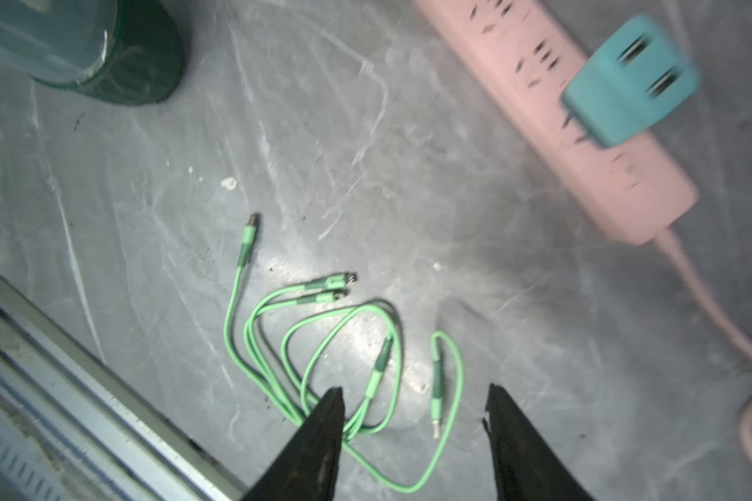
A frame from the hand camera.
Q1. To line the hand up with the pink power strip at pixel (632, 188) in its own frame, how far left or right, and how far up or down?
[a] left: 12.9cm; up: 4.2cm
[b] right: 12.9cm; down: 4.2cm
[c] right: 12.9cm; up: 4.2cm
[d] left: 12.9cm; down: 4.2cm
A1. c

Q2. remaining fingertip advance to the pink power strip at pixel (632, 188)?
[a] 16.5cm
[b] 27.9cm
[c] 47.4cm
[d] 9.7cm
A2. d

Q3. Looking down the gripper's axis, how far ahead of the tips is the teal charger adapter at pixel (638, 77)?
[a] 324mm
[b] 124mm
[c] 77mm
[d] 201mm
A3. c

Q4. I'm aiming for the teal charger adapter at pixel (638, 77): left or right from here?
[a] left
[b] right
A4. b

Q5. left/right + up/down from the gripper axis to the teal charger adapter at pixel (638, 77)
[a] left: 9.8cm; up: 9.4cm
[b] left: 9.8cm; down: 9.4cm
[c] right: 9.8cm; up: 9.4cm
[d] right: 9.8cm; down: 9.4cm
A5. c

